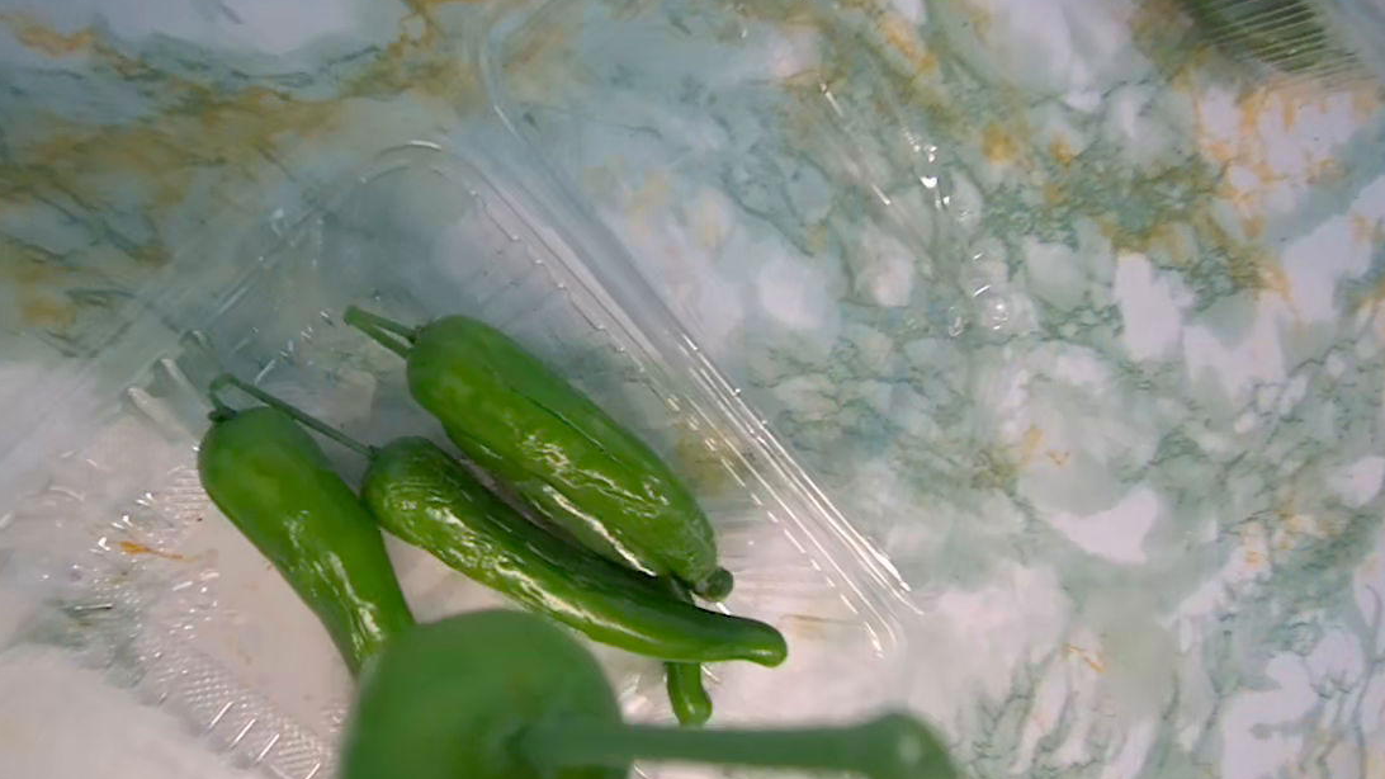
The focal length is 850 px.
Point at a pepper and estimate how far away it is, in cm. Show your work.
Location: (506, 405)
Opposite edges: (508, 489), (584, 394)
Apparent size = sqrt((584 - 508)^2 + (489 - 394)^2) = 122 px
Real size ≈ 2.7 cm
Depth = focal length * real size / apparent size = 850 * 2.7 / 122 = 18.8 cm
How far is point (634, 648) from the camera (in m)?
0.22
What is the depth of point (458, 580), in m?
0.21
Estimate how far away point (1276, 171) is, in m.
0.41
